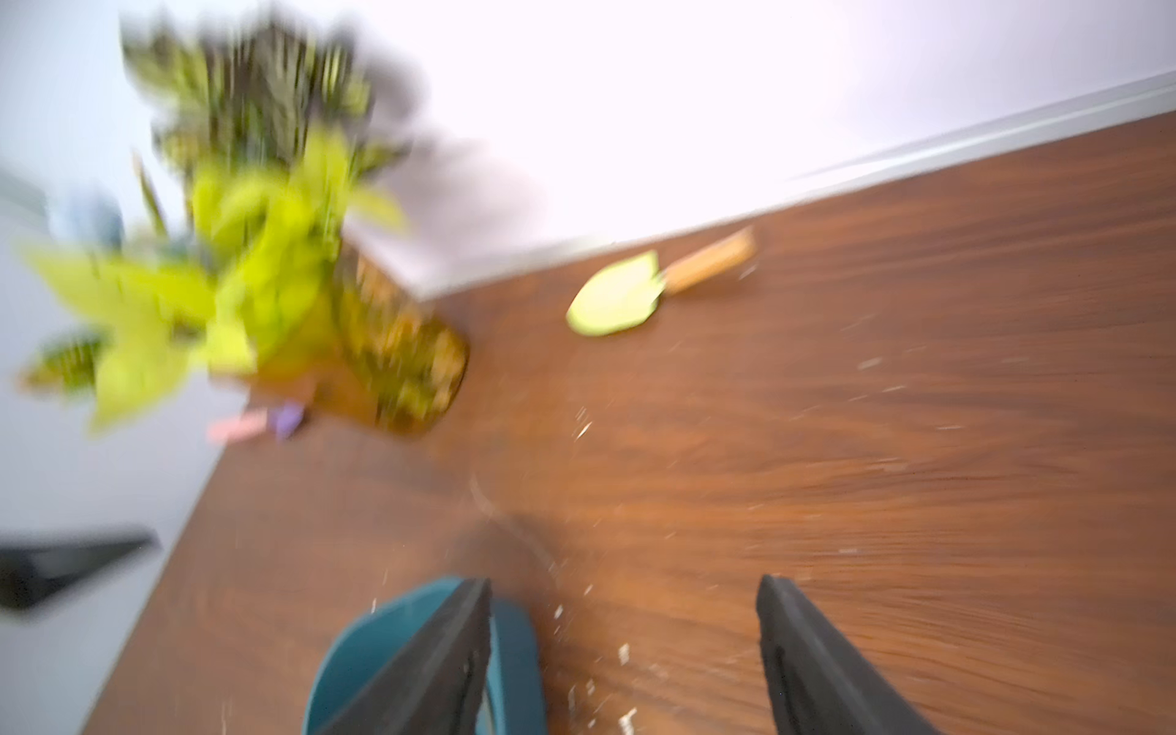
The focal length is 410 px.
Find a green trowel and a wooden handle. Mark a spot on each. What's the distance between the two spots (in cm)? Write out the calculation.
Green trowel: pixel (614, 302), depth ≈ 42.4 cm
Wooden handle: pixel (720, 256), depth ≈ 36.3 cm
Difference in the image plane ≈ 9.5 cm
Depth difference = 42.4 − 36.3 = 6.1 cm
Distance = √(difference in the image plane² + depth difference²) = √(9.5² + 6.1²) = 11.3 cm
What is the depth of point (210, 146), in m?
0.31
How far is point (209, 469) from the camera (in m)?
0.68
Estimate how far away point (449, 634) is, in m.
0.08
